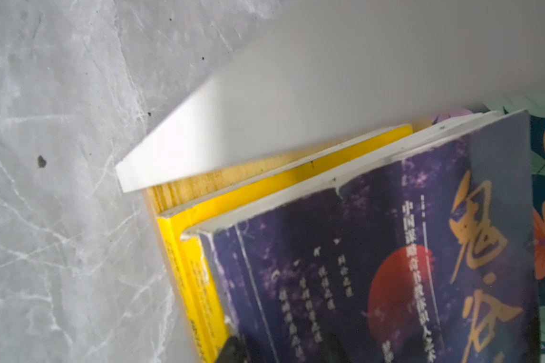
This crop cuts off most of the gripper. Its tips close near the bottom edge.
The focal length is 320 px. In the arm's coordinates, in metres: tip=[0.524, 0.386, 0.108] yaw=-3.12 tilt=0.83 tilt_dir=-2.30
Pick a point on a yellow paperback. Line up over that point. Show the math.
Yellow paperback: at (193, 287)
Spot straight below the gripper: (276, 350)
Error right in the picture ≈ -0.014 m
Error up in the picture ≈ 0.013 m
Picture right, in the arm's axes = (cos(yaw), sin(yaw)) = (cos(-3.12), sin(-3.12)) = (-1.000, -0.022)
Picture up, in the arm's axes = (-sin(yaw), cos(yaw)) = (0.022, -1.000)
Move = error right · picture right + error up · picture up = -0.014 · (-1.000, -0.022) + 0.013 · (0.022, -1.000) = (0.014, -0.013) m
New position = tip + move = (0.524, 0.386) + (0.014, -0.013) = (0.538, 0.373) m
Length of the move = √(0.014² + (-0.013)²) = 0.019 m
Lined up to begin with (within 0.02 m)? 0.019 < 0.02, so yes
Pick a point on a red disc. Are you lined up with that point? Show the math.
Red disc: at (401, 290)
Spot straight below the gripper: (276, 350)
Error right in the picture ≈ 0.051 m
Error up in the picture ≈ 0.010 m
Picture right, in the arm's axes = (cos(yaw), sin(yaw)) = (cos(-3.12), sin(-3.12)) = (-1.000, -0.022)
Picture up, in the arm's axes = (-sin(yaw), cos(yaw)) = (0.022, -1.000)
Move = error right · picture right + error up · picture up = 0.051 · (-1.000, -0.022) + 0.010 · (0.022, -1.000) = (-0.051, -0.011) m
New position = tip + move = (0.524, 0.386) + (-0.051, -0.011) = (0.473, 0.375) m
Length of the move = √((-0.051)² + (-0.011)²) = 0.052 m
Lined up (within 0.02 m)? 0.052 ≥ 0.02, so no
